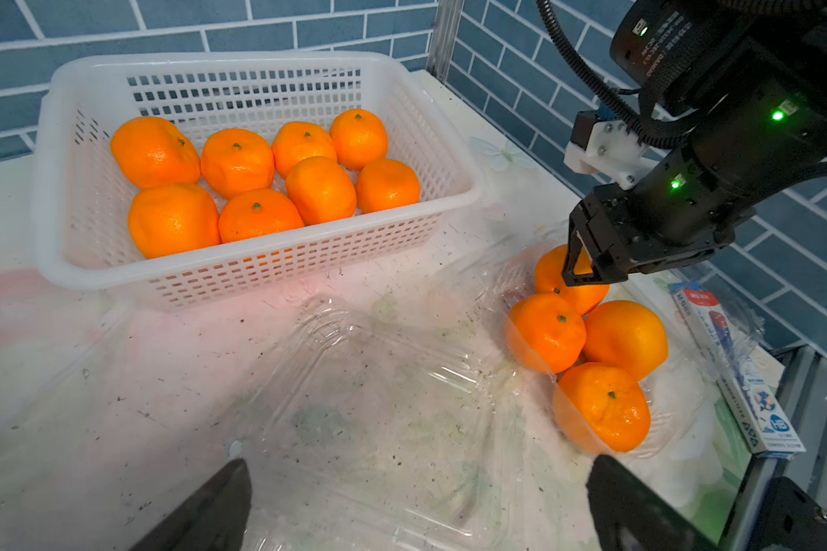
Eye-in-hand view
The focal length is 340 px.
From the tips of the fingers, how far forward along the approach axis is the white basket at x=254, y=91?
Roughly 39.5 centimeters
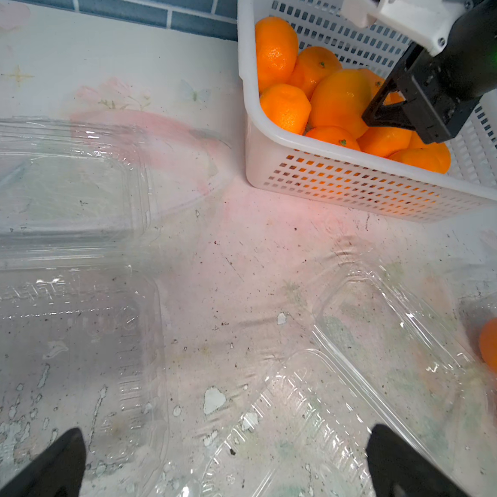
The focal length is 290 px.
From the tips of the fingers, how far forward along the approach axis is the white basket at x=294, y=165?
Roughly 23.8 centimeters
